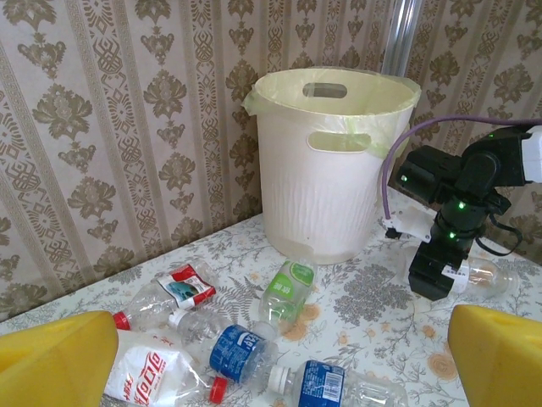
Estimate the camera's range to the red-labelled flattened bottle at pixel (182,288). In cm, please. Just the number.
52.2

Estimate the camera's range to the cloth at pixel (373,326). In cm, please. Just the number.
51.8

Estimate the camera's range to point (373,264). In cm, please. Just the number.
63.2

